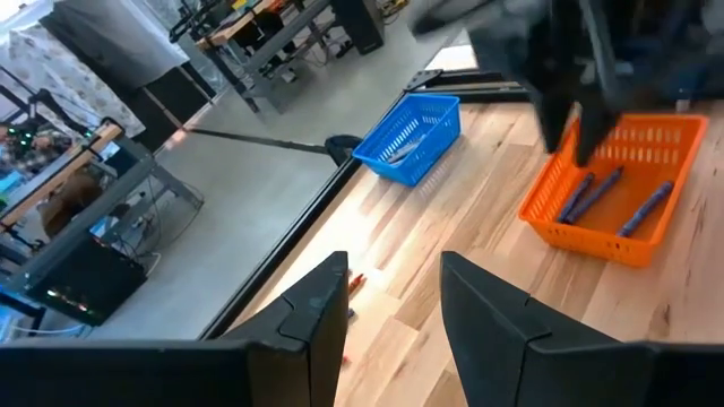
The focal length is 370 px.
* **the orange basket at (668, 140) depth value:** 35.4 cm
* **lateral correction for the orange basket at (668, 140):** Right
